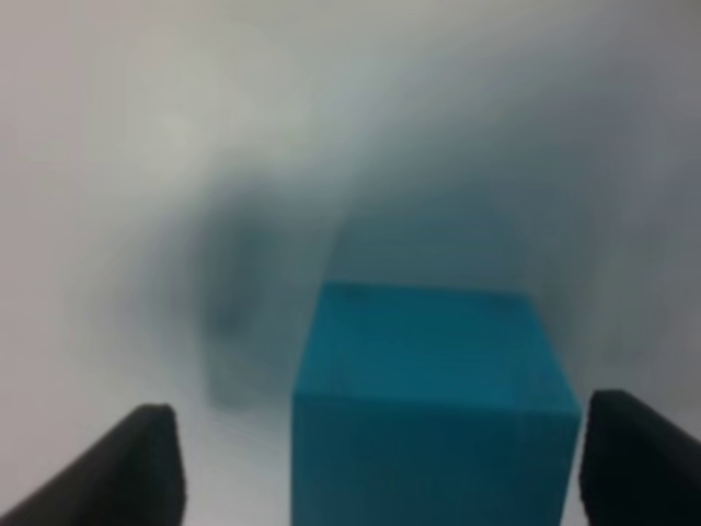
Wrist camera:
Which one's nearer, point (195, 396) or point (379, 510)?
Point (379, 510)
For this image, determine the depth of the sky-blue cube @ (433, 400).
96 mm
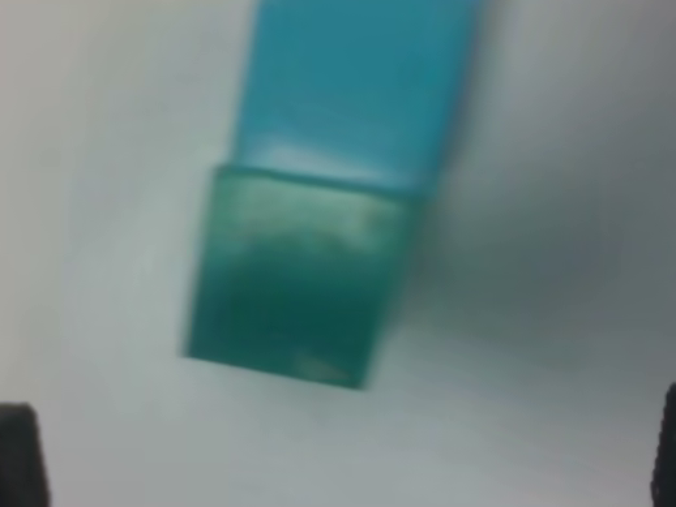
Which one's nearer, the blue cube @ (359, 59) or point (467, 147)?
The blue cube @ (359, 59)
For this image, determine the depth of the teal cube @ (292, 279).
156 mm
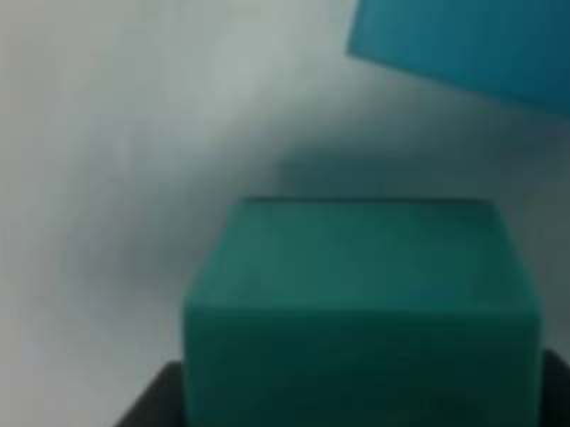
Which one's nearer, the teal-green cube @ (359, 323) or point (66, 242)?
The teal-green cube @ (359, 323)
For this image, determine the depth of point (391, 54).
115 mm
